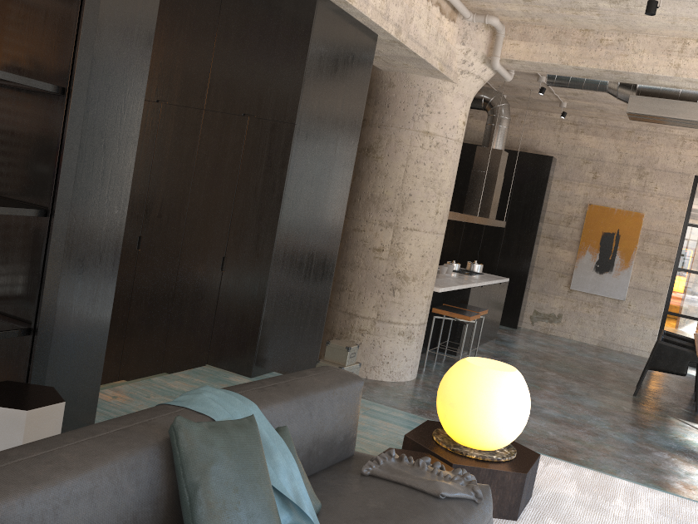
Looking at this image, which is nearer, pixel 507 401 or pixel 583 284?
pixel 507 401

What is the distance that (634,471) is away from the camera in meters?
5.94

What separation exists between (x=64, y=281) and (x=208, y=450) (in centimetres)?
174

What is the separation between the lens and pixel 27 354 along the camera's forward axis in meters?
3.20

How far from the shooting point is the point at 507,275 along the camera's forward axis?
1273 centimetres

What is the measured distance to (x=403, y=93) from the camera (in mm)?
7152

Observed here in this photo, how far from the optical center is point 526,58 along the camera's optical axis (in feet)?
22.7

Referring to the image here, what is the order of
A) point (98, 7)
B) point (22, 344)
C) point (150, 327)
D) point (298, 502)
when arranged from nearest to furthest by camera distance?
1. point (298, 502)
2. point (98, 7)
3. point (22, 344)
4. point (150, 327)

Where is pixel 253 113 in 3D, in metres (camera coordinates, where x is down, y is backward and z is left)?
(-0.99, -4.96, 0.63)

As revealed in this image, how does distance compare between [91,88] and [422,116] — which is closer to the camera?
[91,88]

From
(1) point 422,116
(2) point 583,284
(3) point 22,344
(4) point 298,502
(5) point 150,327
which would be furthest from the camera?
(2) point 583,284

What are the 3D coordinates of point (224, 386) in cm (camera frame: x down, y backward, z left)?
(79, -471, 79)

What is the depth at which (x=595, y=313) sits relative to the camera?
1250 centimetres

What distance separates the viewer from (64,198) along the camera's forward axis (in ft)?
10.4

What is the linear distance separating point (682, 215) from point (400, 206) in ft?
22.4

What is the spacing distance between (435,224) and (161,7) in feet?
11.1

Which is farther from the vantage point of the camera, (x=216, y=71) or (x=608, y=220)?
(x=608, y=220)

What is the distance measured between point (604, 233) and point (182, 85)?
29.8 ft

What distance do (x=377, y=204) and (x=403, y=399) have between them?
191cm

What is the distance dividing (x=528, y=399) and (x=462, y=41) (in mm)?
4339

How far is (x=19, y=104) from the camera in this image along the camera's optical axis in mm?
3315

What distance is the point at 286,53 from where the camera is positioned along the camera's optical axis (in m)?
4.86

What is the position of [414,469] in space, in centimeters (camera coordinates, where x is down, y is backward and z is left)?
(77, -271, -24)
